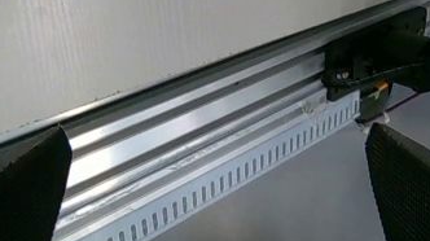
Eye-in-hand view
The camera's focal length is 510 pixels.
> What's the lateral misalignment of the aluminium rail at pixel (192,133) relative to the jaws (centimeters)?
2.4 left
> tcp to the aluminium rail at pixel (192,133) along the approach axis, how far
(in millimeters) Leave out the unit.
164
